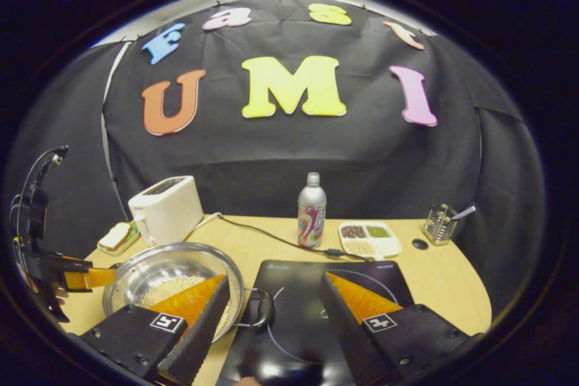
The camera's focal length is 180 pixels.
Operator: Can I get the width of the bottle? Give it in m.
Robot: 0.064 meters.
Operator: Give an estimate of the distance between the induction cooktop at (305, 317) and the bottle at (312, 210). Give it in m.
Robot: 0.255 meters.
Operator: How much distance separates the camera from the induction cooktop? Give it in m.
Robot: 0.216 meters.
